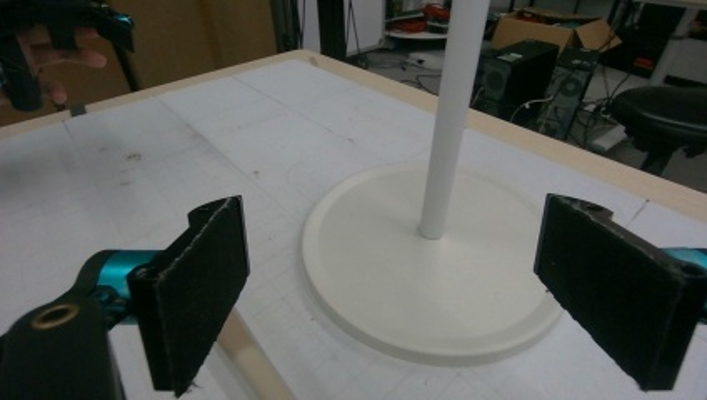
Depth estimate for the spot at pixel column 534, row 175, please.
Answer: The distance between the lens and the spot at pixel column 534, row 175 is 36.7 centimeters.
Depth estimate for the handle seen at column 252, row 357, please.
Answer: The distance between the lens and the handle seen at column 252, row 357 is 22.4 centimeters.
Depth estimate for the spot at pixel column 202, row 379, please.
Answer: The distance between the lens and the spot at pixel column 202, row 379 is 21.5 centimeters.
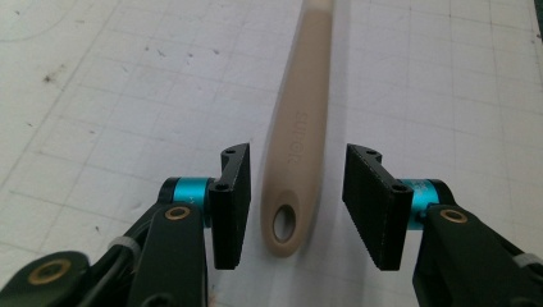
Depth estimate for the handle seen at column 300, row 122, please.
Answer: The distance between the lens and the handle seen at column 300, row 122 is 11.6 centimeters.
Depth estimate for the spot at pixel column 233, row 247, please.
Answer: The distance between the lens and the spot at pixel column 233, row 247 is 7.5 centimeters.
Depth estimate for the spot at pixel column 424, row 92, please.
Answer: The distance between the lens and the spot at pixel column 424, row 92 is 14.6 centimeters.
